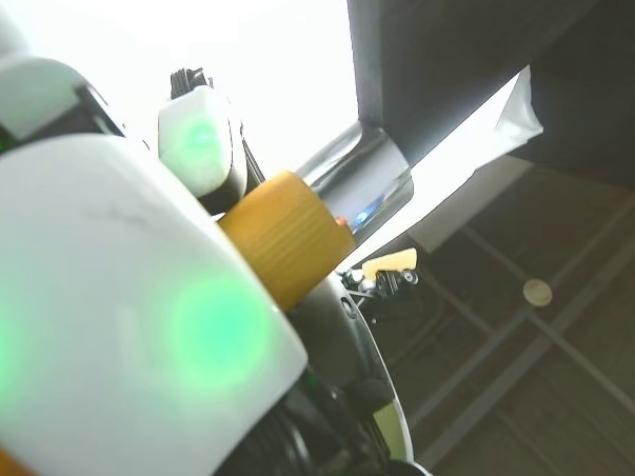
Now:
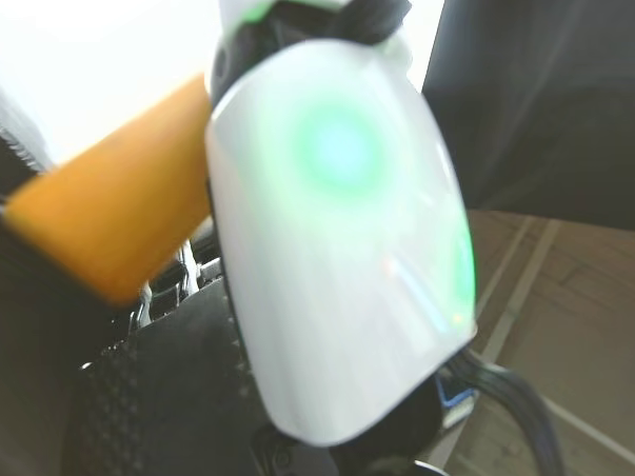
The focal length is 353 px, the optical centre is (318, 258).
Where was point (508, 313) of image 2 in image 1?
[592, 285]
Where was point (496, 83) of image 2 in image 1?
out of view
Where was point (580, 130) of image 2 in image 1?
out of view
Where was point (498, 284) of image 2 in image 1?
[590, 253]
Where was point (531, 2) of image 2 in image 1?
out of view
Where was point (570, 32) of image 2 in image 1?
out of view
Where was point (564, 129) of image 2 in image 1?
out of view
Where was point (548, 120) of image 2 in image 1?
out of view
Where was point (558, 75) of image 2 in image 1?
out of view
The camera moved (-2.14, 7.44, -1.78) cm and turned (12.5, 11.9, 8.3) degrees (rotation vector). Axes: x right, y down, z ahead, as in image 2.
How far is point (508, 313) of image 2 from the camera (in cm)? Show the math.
Same point in image 1: (592, 285)
Lens distortion: too large to triangulate
Estimated depth ≈ 262.8 cm
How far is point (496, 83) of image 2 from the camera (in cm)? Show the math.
Same point in image 1: out of view, so can't triangulate
Estimated depth ≈ 77.5 cm
